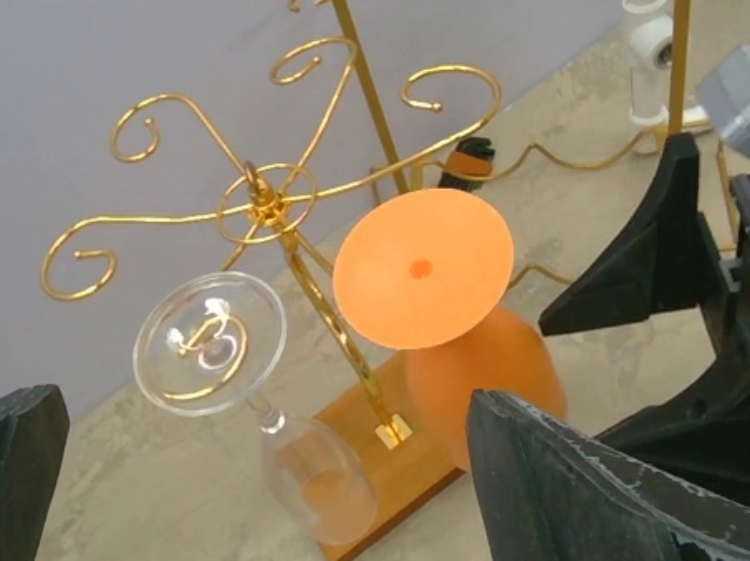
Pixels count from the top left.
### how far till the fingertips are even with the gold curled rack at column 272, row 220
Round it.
Estimated 20cm.

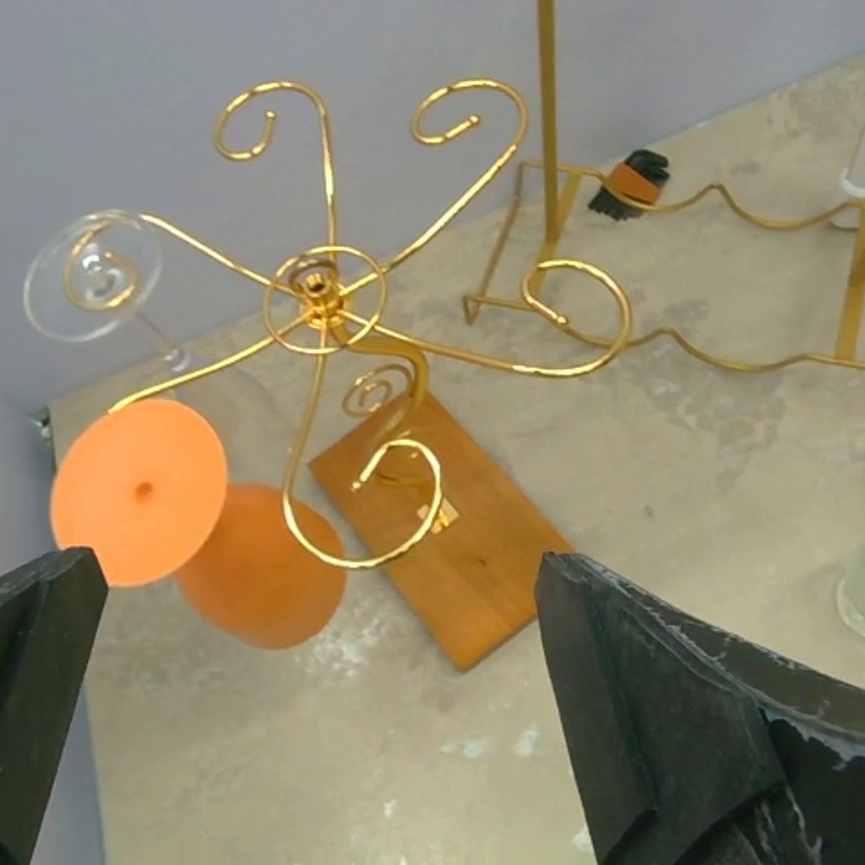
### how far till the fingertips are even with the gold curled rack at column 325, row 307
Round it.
Estimated 19cm.

